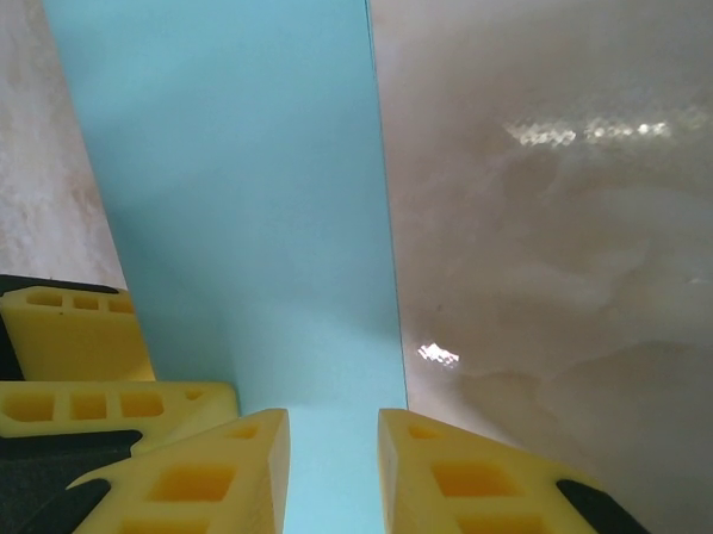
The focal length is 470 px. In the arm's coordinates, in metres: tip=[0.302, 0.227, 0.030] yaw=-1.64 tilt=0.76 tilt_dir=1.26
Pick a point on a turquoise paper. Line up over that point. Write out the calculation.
Turquoise paper: pixel (221, 80)
Going straight down, the gripper lands at: (397, 386)
Offset right in the picture ≈ -0.039 m
Offset up in the picture ≈ 0.067 m
Picture right, in the arm's axes = (cos(yaw), sin(yaw)) = (cos(-1.64), sin(-1.64)) = (-0.069, -0.998)
Picture up, in the arm's axes = (-sin(yaw), cos(yaw)) = (0.998, -0.069)
Move = offset right × picture right + offset up × picture up = -0.039 × (-0.069, -0.998) + 0.067 × (0.998, -0.069) = (0.070, 0.034) m
Goal = tip + move = (0.302, 0.227) + (0.070, 0.034) = (0.372, 0.261) m
Distance to move = √(0.070² + 0.034²) = 0.078 m
Lined up before moving (within 0.02 m)? 0.078 ≥ 0.02, so no
